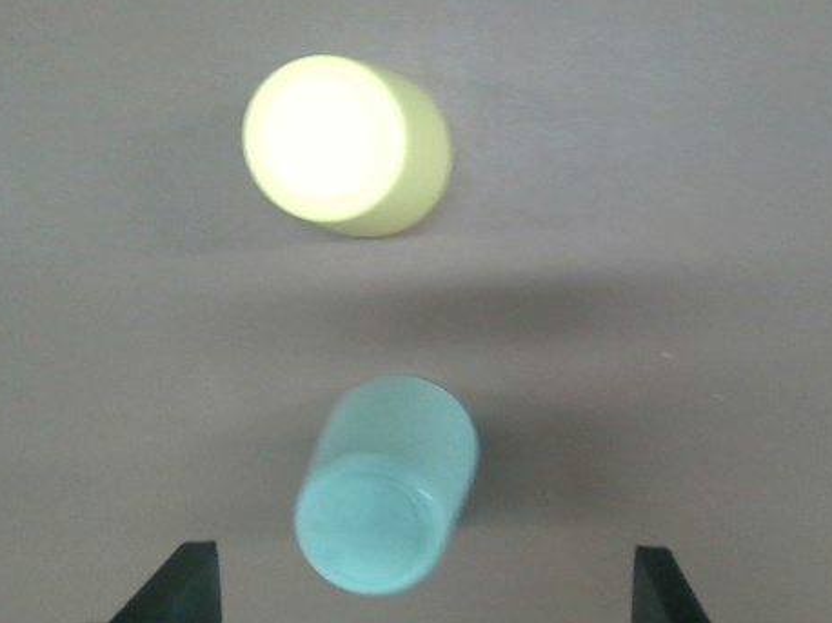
1. To center the gripper on the yellow cup near (338,144), go left or right?
[A] right [B] left
[B]
2. Question for the scene: gripper goes 2 in ahead in its facing direction — is the mint cup near (387,485) still beyond it?
[A] No [B] Yes
[B]
3. Lateral shift needed to align the end effector with the mint cup near (387,485)?
[A] 0.9 in right [B] 0.9 in left
[B]
